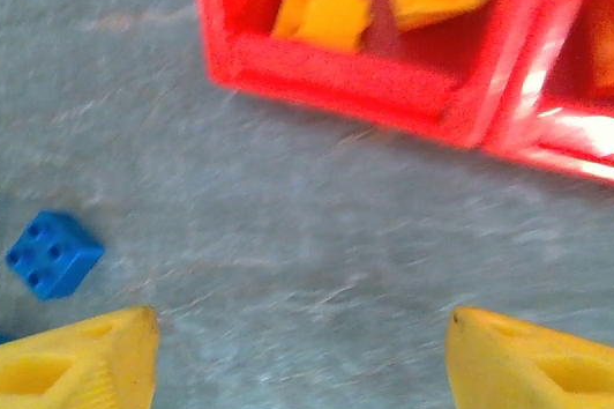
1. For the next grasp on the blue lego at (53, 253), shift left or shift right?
Left
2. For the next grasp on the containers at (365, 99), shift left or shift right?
Right
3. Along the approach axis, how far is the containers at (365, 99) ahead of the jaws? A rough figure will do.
11 cm
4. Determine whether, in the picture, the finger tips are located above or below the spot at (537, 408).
Above
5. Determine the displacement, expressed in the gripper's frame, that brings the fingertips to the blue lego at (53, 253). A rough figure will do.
12 cm left; 6 cm down; 10 cm forward
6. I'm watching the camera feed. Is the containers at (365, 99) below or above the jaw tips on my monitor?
Above
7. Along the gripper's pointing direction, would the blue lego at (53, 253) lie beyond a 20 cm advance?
No
